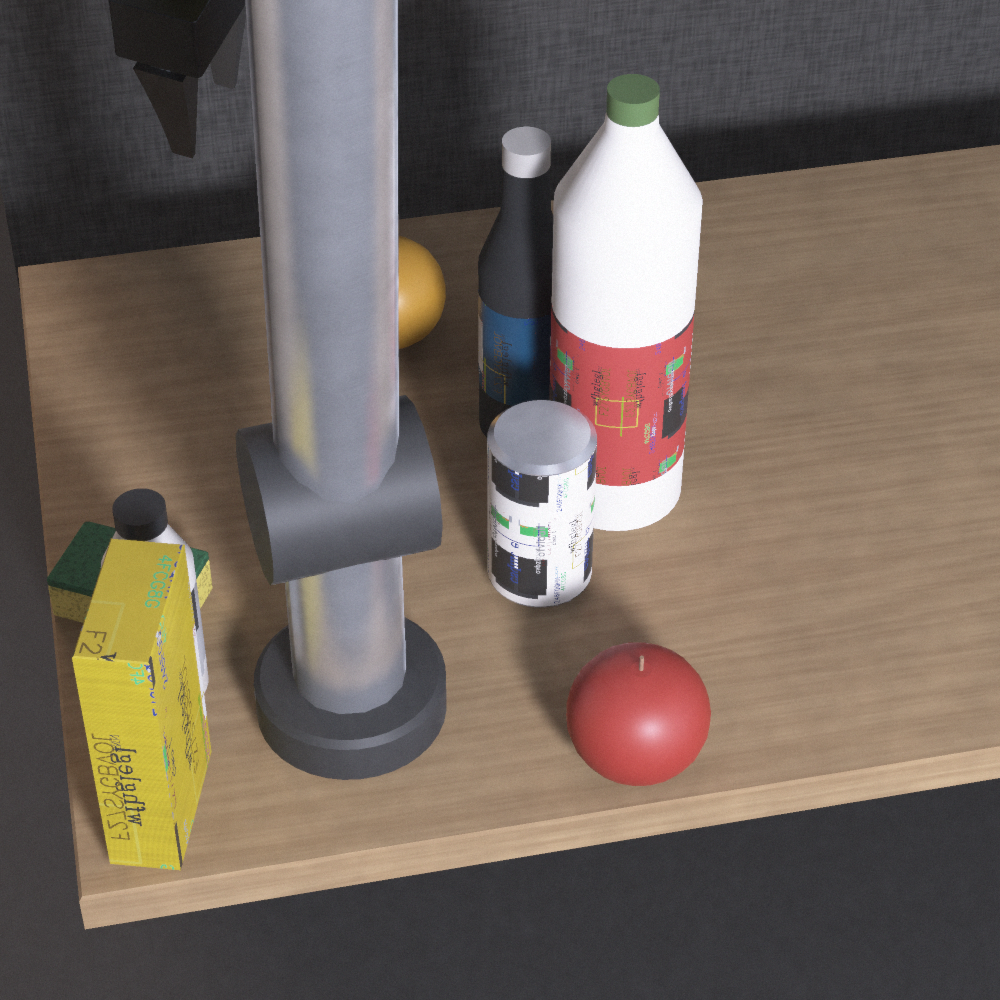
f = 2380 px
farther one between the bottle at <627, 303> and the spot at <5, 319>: The spot at <5, 319>.
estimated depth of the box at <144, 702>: 1.24 metres.
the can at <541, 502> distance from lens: 1.42 metres.
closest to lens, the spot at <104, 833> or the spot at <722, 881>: The spot at <104, 833>.
